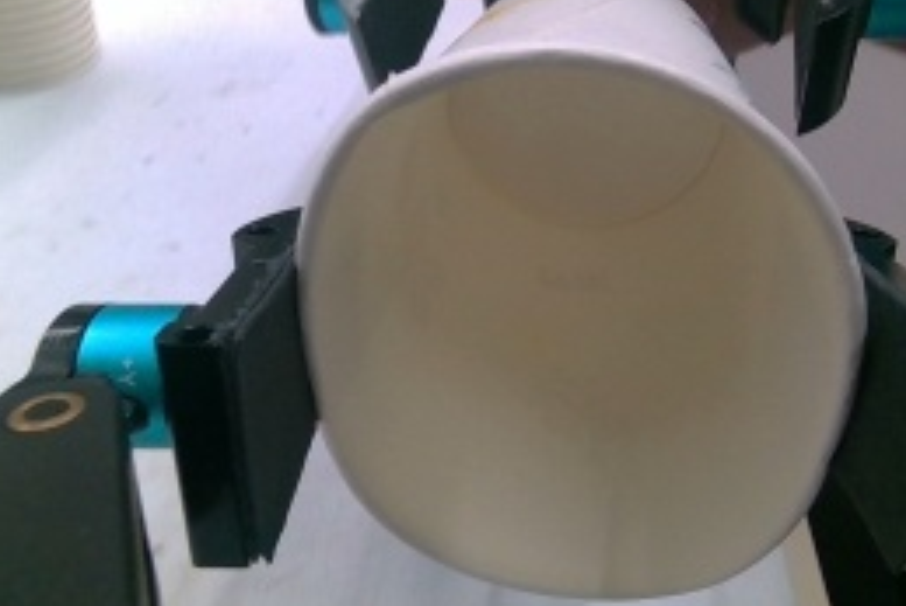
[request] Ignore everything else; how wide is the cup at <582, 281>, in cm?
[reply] ~6.4 cm.
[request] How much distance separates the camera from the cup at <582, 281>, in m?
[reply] ~0.129 m.
